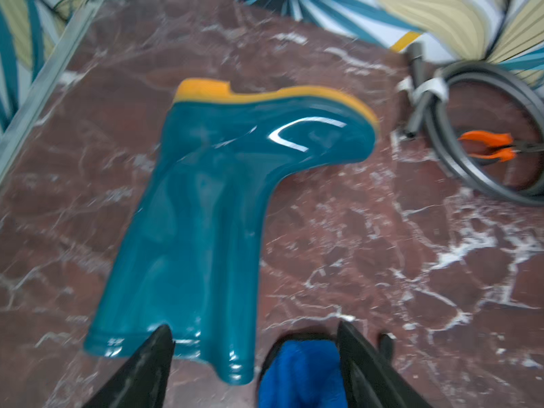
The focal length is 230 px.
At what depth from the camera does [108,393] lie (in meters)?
0.058

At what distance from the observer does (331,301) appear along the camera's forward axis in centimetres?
27.5

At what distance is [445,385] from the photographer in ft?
0.906

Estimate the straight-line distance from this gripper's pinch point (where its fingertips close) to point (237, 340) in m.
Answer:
0.146

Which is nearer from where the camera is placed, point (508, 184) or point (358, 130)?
point (358, 130)

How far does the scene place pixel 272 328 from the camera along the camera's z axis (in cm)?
25.6

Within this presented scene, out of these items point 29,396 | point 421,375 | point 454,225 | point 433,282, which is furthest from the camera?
point 454,225

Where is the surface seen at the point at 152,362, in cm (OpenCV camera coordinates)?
(-4.0, 5.0, 7.4)

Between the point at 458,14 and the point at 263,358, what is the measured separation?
0.502 metres

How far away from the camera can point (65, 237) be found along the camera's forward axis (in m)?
0.233

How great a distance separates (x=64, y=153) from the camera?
0.833ft

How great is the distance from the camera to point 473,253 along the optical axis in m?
0.328

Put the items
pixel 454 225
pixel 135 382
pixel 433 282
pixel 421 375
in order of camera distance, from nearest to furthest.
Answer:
pixel 135 382, pixel 421 375, pixel 433 282, pixel 454 225

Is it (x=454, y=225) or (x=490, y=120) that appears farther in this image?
(x=490, y=120)

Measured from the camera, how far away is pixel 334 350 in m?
0.245

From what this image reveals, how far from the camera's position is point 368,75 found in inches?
14.75

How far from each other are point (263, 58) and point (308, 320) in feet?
1.129

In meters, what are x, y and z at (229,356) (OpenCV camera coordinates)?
(-0.041, 0.135, 0.214)

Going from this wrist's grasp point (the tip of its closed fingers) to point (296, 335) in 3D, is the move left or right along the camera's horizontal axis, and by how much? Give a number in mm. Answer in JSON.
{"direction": "right", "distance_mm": 34}

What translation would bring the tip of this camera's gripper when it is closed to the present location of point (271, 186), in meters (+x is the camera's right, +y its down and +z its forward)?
(0.006, -0.069, 0.159)

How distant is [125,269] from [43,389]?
12.7 centimetres

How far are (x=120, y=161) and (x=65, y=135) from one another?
75mm

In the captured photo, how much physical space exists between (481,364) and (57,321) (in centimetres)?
47.4

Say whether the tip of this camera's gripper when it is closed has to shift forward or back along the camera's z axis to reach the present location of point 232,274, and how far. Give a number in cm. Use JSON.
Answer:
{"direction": "forward", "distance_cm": 13.4}

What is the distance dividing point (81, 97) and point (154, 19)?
15.6cm

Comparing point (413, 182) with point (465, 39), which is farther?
point (465, 39)

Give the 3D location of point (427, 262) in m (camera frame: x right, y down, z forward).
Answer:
(0.198, 0.071, 0.311)
